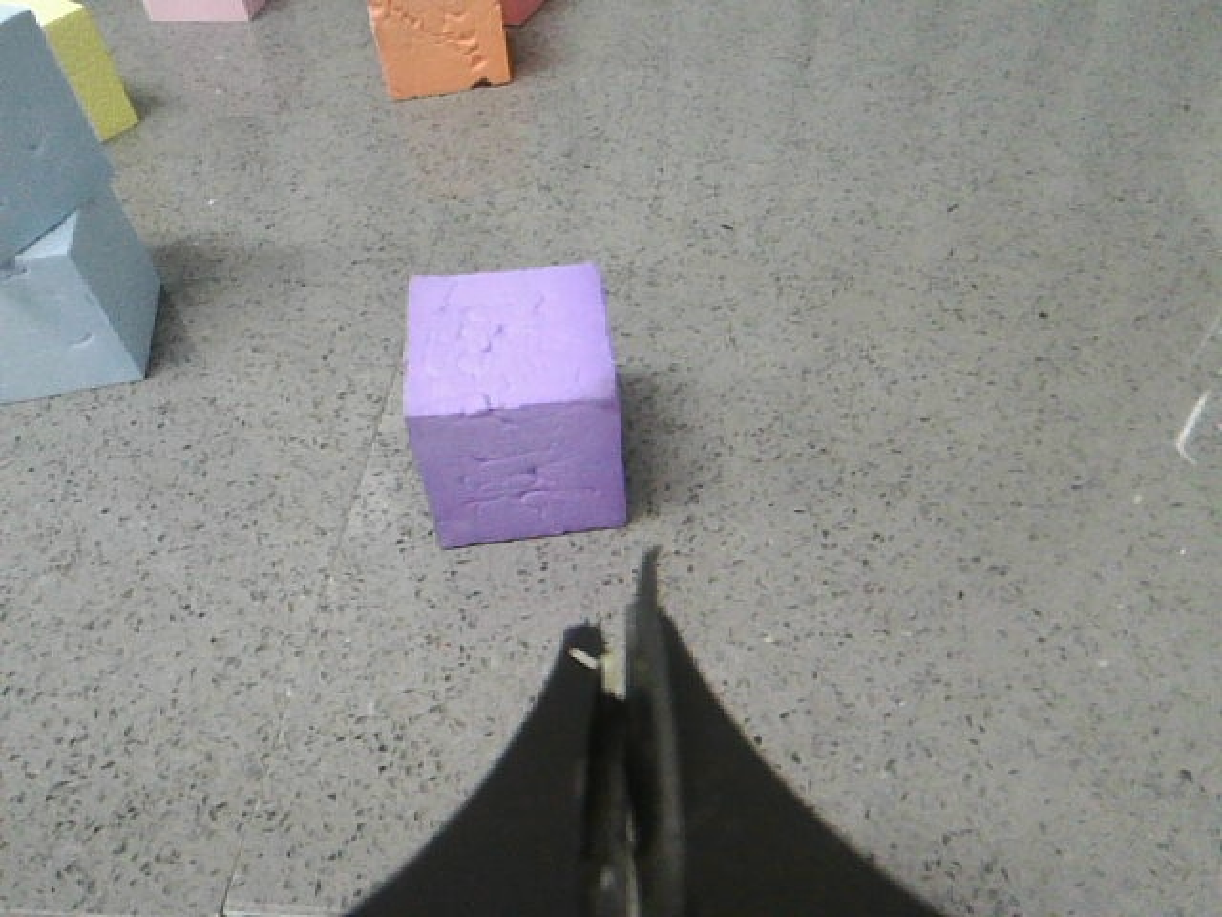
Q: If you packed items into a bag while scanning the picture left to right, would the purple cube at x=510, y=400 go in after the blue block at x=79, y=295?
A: yes
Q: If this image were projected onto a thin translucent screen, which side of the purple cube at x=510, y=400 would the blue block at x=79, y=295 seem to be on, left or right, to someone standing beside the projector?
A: left
